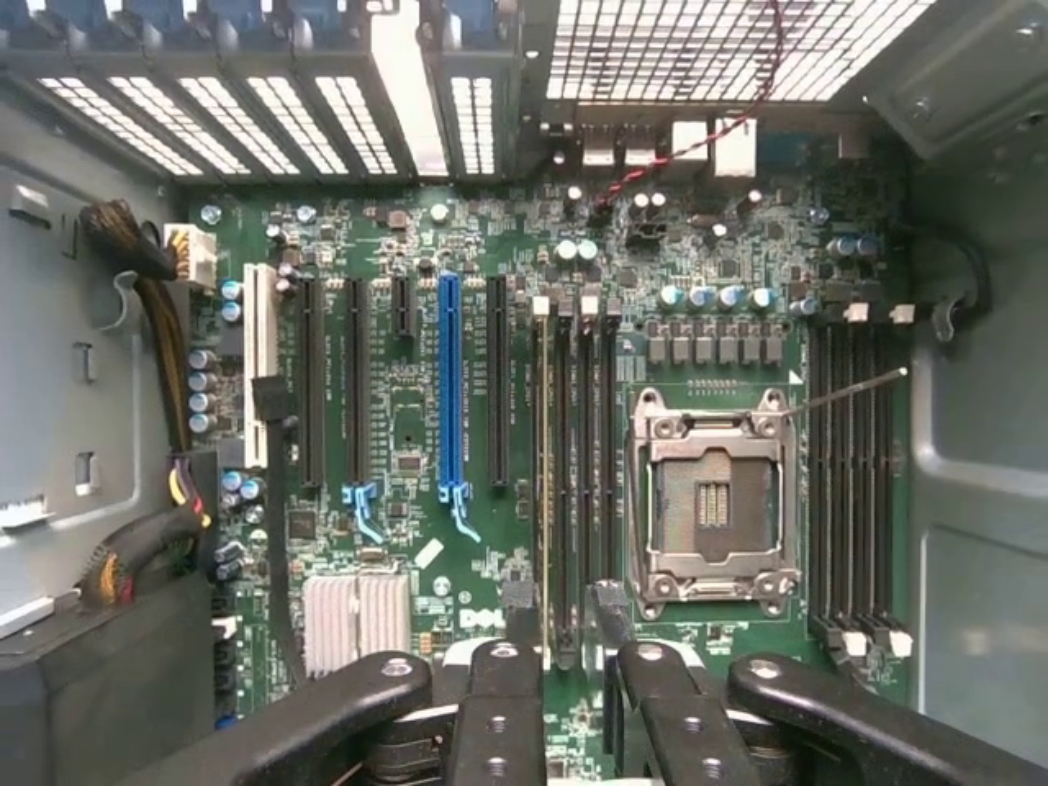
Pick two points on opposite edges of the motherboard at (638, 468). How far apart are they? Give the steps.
Real size: about 30.4 cm
Edge pixels: (223, 497), (906, 450)
Apparent size = sqrt((906 - 223)^2 + (497 - 450)^2) = 685 px
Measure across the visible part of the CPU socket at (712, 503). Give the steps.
Real size: about 8.3 cm
Edge pixels: (710, 411), (715, 600)
Apparent size = sqrt((715 - 710)^2 + (600 - 411)^2) = 189 px
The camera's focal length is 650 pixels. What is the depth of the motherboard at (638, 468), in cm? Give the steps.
Depth = focal length * real size / apparent size = 650 * 30.4 / 685 = 28.8 cm
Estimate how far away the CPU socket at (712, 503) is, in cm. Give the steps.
Depth = focal length * real size / apparent size = 650 * 8.3 / 189 = 28.5 cm
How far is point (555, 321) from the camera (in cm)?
28.2
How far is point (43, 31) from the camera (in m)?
0.173
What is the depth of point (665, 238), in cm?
28.2
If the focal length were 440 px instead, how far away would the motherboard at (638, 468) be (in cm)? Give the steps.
Depth = focal length * real size / apparent size = 440 * 30.4 / 685 = 19.5 cm
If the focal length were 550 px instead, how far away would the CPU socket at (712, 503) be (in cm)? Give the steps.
Depth = focal length * real size / apparent size = 550 * 8.3 / 189 = 24.2 cm
